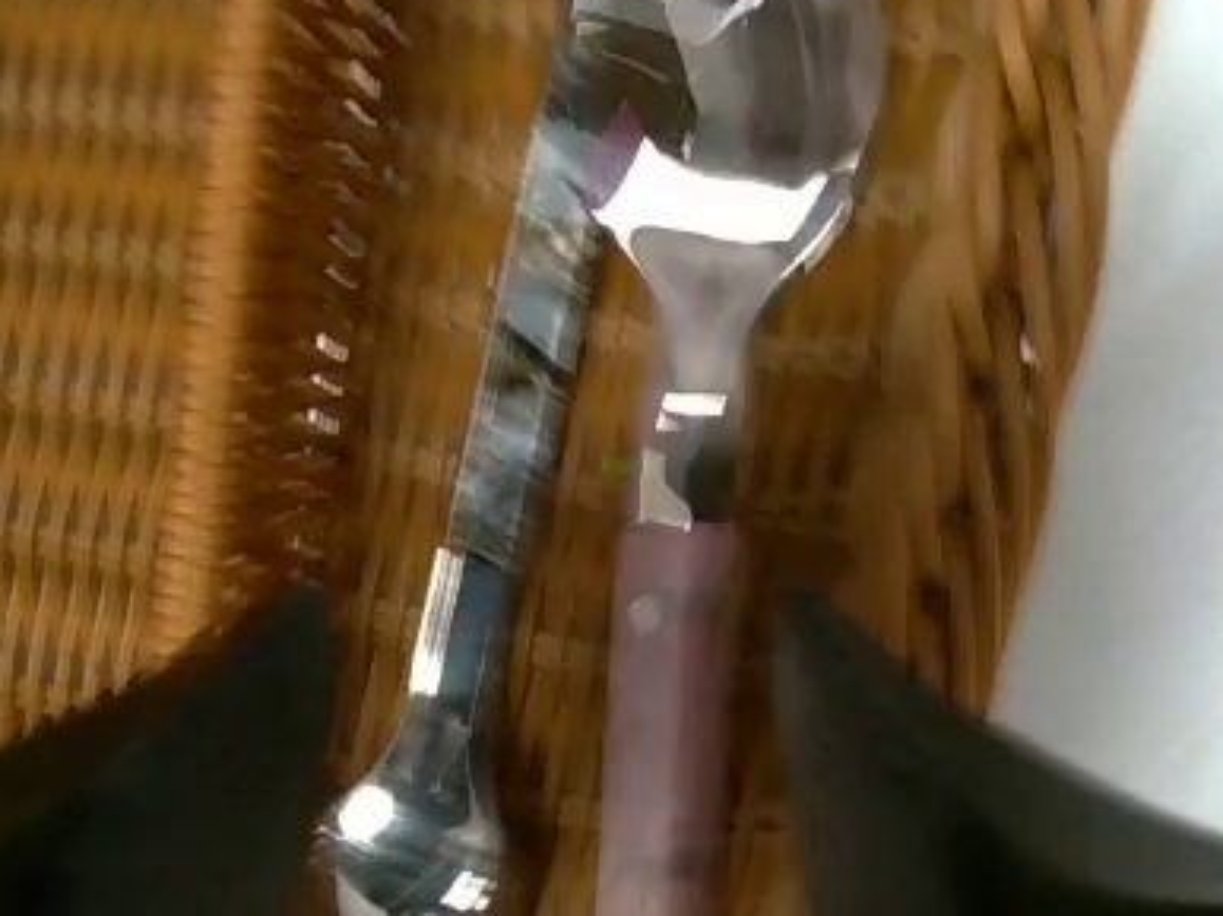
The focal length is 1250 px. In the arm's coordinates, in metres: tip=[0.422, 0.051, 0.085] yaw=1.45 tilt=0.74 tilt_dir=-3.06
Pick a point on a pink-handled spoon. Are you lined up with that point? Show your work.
Pink-handled spoon: at (673, 651)
Where the gripper would land, going straight down: (621, 534)
Offset right in the image ≈ 0.009 m
Offset up in the image ≈ -0.017 m
Image right, in the arm's axes = (cos(yaw), sin(yaw)) = (cos(1.45), sin(1.45)) = (0.121, 0.993)
Image up, in the arm's axes = (-sin(yaw), cos(yaw)) = (-0.993, 0.121)
Move = offset right × image right + offset up × image up = 0.009 × (0.121, 0.993) + (-0.017) × (-0.993, 0.121) = (0.018, 0.007) m
Target = tip + move = (0.422, 0.051) + (0.018, 0.007) = (0.440, 0.058) m
Length of the move = √(0.018² + 0.007²) = 0.019 m
Lined up (within 0.02 m)? 0.019 < 0.02, so yes
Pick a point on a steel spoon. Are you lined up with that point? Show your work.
Steel spoon: at (492, 492)
Where the gripper would land, going straight down: (621, 534)
Offset right in the image ≈ -0.022 m
Offset up in the image ≈ 0.005 m
Image right, in the arm's axes = (cos(yaw), sin(yaw)) = (cos(1.45), sin(1.45)) = (0.121, 0.993)
Image up, in the arm's axes = (-sin(yaw), cos(yaw)) = (-0.993, 0.121)
Move = offset right × image right + offset up × image up = -0.022 × (0.121, 0.993) + 0.005 × (-0.993, 0.121) = (-0.008, -0.021) m
Target = tip + move = (0.422, 0.051) + (-0.008, -0.021) = (0.414, 0.030) m
Length of the move = √((-0.008)² + (-0.021)²) = 0.022 m
Lined up (within 0.02 m)? 0.022 ≥ 0.02, so no
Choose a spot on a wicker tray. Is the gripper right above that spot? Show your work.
Wicker tray: at (64, 175)
Where the gripper would land, going straight down: (621, 534)
Offset right in the image ≈ -0.100 m
Offset up in the image ≈ 0.056 m
Image right, in the arm's axes = (cos(yaw), sin(yaw)) = (cos(1.45), sin(1.45)) = (0.121, 0.993)
Image up, in the arm's axes = (-sin(yaw), cos(yaw)) = (-0.993, 0.121)
Move = offset right × image right + offset up × image up = -0.100 × (0.121, 0.993) + 0.056 × (-0.993, 0.121) = (-0.068, -0.093) m
Target = tip + move = (0.422, 0.051) + (-0.068, -0.093) = (0.354, -0.042) m
Length of the move = √((-0.068)² + (-0.093)²) = 0.115 m
Lined up (within 0.02 m)? 0.115 ≥ 0.02, so no
